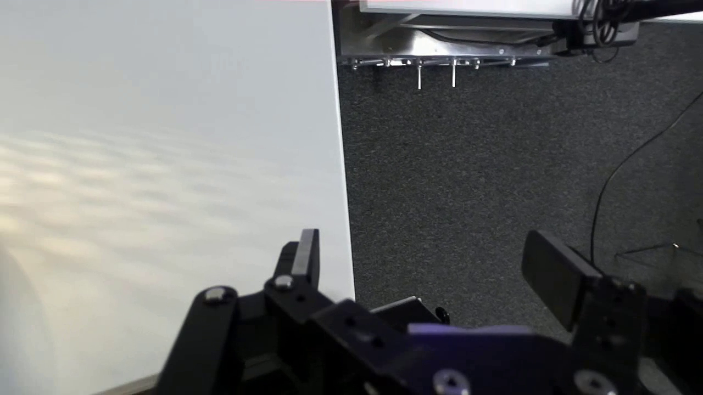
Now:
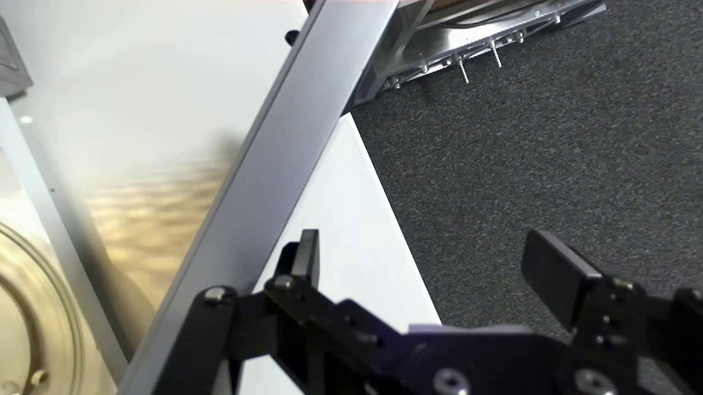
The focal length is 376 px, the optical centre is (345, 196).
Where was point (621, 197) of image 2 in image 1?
[500, 229]
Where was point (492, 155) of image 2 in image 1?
[415, 162]
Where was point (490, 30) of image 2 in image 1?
[456, 50]
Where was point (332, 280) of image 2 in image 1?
hidden
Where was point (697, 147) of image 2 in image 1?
[565, 205]
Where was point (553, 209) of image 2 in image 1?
[447, 225]
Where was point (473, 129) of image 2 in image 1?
[406, 132]
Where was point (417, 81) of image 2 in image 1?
[371, 67]
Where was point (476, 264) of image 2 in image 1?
[369, 256]
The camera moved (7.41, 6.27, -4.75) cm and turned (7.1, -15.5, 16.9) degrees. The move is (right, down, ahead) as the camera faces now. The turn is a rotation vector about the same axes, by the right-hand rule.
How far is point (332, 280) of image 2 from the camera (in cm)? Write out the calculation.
In image 1: hidden, so can't triangulate
Estimated depth ≈ 39.9 cm
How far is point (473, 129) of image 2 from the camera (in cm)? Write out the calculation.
In image 1: (406, 132)
Lens distortion: small
Corrected for the turn = (406, 132) rotated by (-7.1, 15.5, -16.9) degrees = (498, 144)
Disparity in x = 498 - 473 = 25 px
Pixels from centre = 498 - 345 = 153 px
Depth = (focal length * move right - pixels from centre * move ahead) / disparity = (376 * 7.41 - 153 * (-4.75)) / 25 = (2786.16 - (-726.75)) / 25 = 3512.91 / 25 = 140.5 cm
